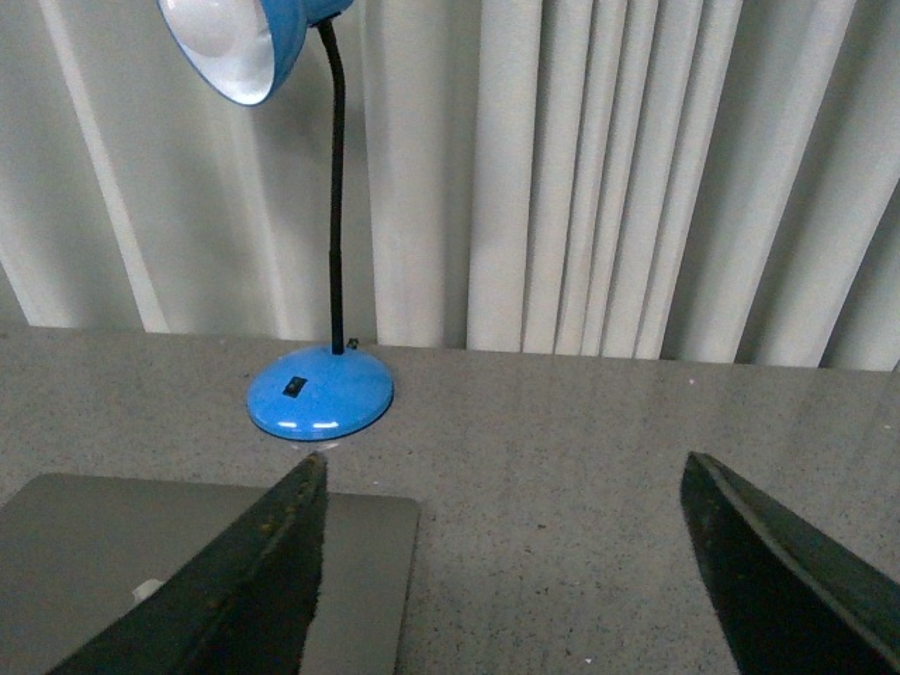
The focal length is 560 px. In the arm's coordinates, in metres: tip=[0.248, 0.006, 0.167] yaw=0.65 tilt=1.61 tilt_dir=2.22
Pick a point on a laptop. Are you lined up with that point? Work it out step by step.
Laptop: at (86, 540)
Where the gripper would land if lowered straight down: below the image
Offset right in the image ~ -0.270 m
Offset up in the image ~ 0.204 m
Image right, in the arm's axes = (cos(yaw), sin(yaw)) = (cos(0.65), sin(0.65)) = (0.796, 0.605)
Image up, in the arm's axes = (-sin(yaw), cos(yaw)) = (-0.605, 0.796)
Move = offset right * image right + offset up * image up = -0.270 * (0.796, 0.605) + 0.204 * (-0.605, 0.796) = (-0.338, -0.001) m
Target = tip + move = (0.248, 0.006) + (-0.338, -0.001) = (-0.090, 0.005) m
Length of the move = sqrt((-0.338)**2 + (-0.001)**2) = 0.338 m
Lined up (within 0.02 m)? 0.338 >= 0.02, so no
